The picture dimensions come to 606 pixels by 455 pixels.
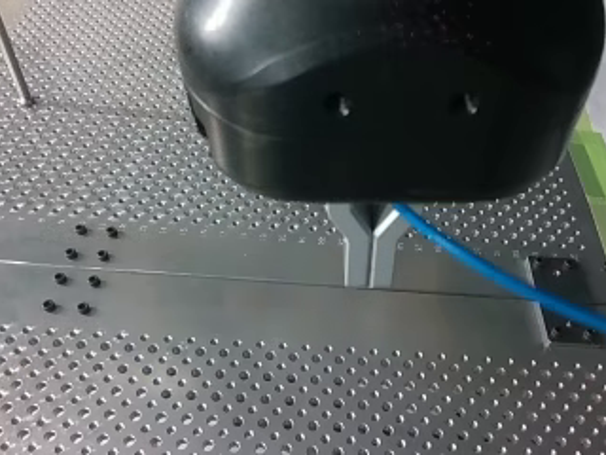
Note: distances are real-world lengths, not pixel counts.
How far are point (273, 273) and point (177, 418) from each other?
16.1cm

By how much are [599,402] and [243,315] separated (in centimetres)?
31.6

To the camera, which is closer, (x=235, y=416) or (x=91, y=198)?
(x=235, y=416)

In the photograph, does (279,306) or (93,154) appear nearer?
(279,306)

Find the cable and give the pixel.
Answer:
[527, 292]

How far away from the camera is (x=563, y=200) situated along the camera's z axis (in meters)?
0.636

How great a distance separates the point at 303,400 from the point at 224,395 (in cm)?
6.5

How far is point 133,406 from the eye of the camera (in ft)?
1.513

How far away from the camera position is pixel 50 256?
558 millimetres

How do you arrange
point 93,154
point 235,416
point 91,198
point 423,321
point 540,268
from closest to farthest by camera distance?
point 235,416 → point 423,321 → point 540,268 → point 91,198 → point 93,154

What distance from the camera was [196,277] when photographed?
0.547 meters

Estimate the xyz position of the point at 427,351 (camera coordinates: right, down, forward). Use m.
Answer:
(0.110, 0.110, 0.502)

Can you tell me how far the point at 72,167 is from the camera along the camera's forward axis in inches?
25.18

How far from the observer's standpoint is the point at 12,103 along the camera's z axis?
708 millimetres

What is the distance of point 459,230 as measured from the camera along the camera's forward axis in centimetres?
60.0

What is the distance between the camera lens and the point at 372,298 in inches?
21.21

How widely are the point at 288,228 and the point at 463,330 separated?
0.200m

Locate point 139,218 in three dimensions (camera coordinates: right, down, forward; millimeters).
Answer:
(-166, -8, 594)
